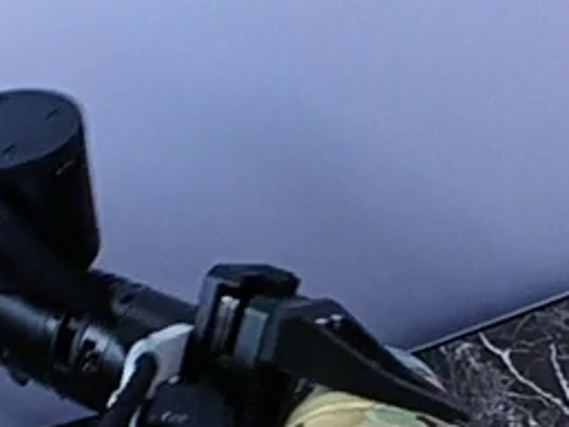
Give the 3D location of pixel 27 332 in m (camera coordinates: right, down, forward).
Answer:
(-0.104, 0.047, 0.293)

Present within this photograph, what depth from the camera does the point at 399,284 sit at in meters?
0.722

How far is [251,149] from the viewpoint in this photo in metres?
0.623

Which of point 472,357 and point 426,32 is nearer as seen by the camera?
point 426,32

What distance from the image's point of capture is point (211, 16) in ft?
1.854

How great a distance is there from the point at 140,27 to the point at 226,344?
361mm

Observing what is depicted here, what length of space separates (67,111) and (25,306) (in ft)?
0.262

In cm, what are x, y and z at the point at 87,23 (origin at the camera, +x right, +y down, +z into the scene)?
(-14.9, -14.2, 54.6)

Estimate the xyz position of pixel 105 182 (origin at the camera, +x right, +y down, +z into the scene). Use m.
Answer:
(-0.146, -0.026, 0.607)

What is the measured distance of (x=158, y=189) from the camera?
0.620 meters

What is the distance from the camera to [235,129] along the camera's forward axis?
2.006 ft

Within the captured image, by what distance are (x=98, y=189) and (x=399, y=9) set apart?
283mm

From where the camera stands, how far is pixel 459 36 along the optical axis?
61.8cm

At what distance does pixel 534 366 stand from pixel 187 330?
0.481 metres

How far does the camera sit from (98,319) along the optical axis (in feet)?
0.942

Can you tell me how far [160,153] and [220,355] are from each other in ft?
1.205

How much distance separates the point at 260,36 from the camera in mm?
581

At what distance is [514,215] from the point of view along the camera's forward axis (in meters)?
0.718

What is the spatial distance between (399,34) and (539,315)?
1.012 ft
